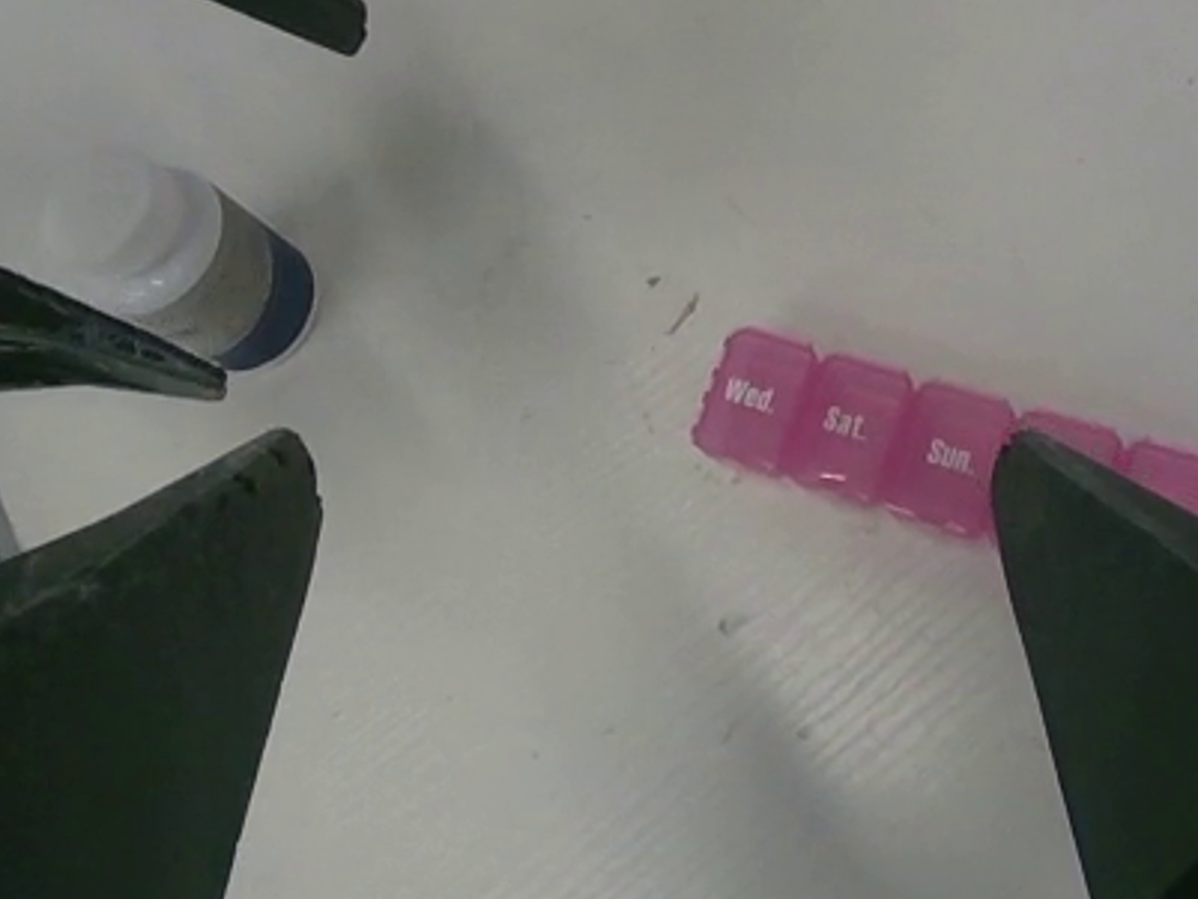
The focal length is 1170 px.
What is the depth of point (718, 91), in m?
0.401
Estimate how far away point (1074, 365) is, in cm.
33.7
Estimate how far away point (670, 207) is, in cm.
39.0
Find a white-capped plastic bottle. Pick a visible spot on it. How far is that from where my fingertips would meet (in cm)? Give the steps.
Where the fingertips would meet: at (656, 457), depth ≈ 14.9 cm
White-capped plastic bottle: at (156, 249), depth ≈ 34.0 cm
Ahead = object depth - fingertip depth = 34.0 - 14.9 = 19.1 cm
Right of the fingertips ≈ -14.9 cm
Down from the fingertips ≈ -3.8 cm
Distance = √(ahead² + right² + down²) = √(19.1² + (-14.9)² + (-3.8)²) = 24.5 cm
